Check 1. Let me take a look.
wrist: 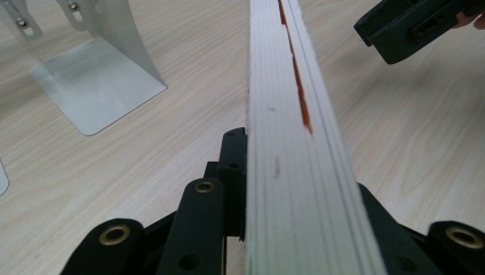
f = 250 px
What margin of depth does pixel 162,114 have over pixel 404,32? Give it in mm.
74 mm
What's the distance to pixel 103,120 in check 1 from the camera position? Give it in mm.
216 mm
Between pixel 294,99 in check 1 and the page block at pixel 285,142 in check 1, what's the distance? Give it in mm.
19 mm
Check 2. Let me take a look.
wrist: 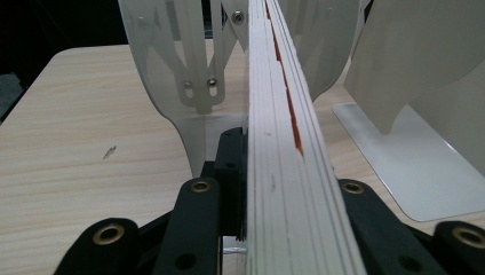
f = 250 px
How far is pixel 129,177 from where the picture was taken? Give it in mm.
198 mm
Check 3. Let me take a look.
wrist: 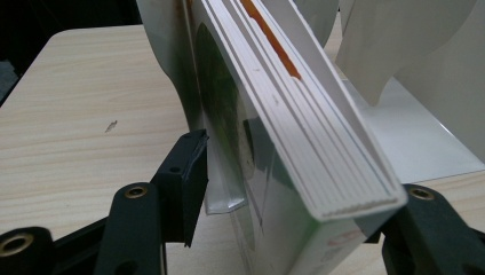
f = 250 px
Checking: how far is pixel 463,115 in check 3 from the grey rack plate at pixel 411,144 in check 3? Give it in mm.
49 mm
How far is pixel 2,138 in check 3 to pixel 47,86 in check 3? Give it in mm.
75 mm
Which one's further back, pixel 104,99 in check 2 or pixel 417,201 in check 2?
pixel 104,99 in check 2
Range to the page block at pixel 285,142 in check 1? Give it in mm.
70 mm
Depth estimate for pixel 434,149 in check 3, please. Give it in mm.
212 mm
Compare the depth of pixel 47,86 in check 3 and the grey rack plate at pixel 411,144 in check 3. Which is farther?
pixel 47,86 in check 3
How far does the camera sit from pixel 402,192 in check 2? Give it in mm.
190 mm
